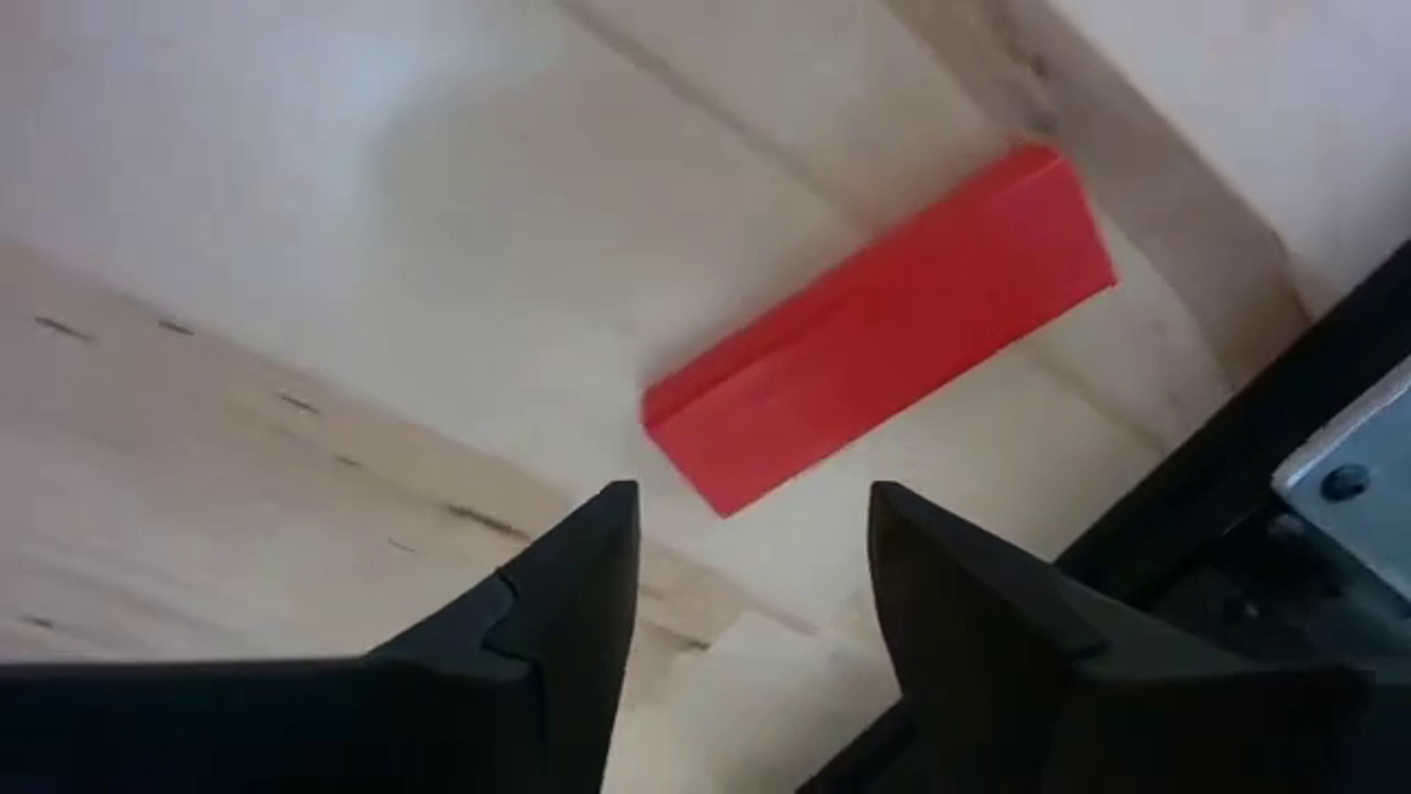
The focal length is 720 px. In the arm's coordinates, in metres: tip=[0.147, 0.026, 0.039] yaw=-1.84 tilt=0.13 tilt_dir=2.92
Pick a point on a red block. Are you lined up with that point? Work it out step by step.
Red block: pixel (885, 327)
Where the gripper would land: (754, 401)
Gap right in the image ~ 0.025 m
Gap up in the image ~ 0.015 m
Image right, in the arm's axes = (cos(yaw), sin(yaw)) = (cos(-1.84), sin(-1.84)) = (-0.266, -0.964)
Image up, in the arm's axes = (-sin(yaw), cos(yaw)) = (0.964, -0.266)
Move = gap right * image right + gap up * image up = 0.025 * (-0.266, -0.964) + 0.015 * (0.964, -0.266) = (0.008, -0.028) m
New position = tip + move = (0.147, 0.026) + (0.008, -0.028) = (0.155, -0.002) m
Length of the move = sqrt(0.008**2 + (-0.028)**2) = 0.029 m
Lined up (within 0.02 m)? 0.029 >= 0.02, so no
